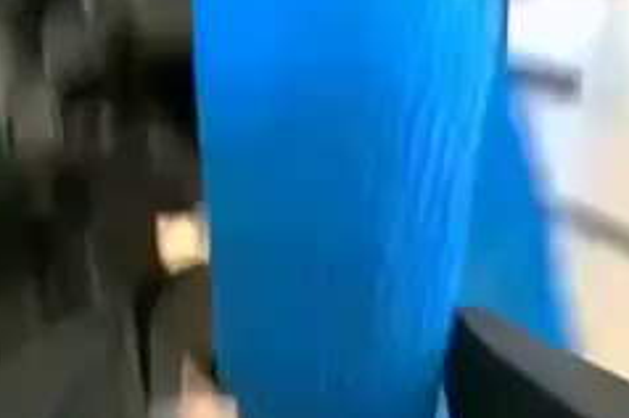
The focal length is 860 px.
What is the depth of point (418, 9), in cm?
8.5
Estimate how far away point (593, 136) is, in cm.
291.5
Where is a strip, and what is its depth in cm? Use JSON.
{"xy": [336, 247], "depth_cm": 9.0}
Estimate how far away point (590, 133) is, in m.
2.938
